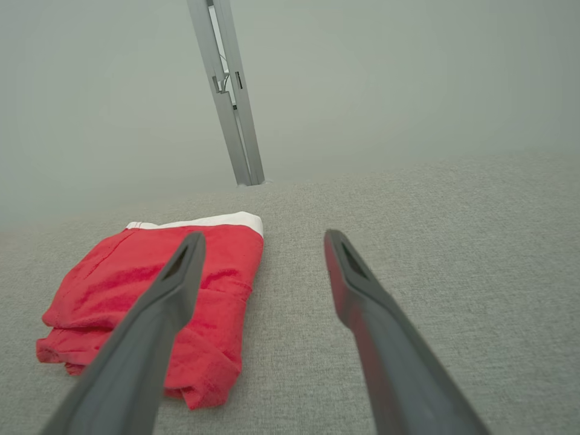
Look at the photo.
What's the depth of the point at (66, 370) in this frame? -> Its depth is about 208 mm.
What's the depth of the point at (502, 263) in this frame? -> Its depth is about 252 mm.
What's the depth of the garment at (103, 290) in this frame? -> Its depth is about 216 mm.
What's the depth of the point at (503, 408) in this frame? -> Its depth is about 168 mm.
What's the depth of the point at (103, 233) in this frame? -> Its depth is about 379 mm.
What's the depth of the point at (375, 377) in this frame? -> Its depth is about 68 mm.
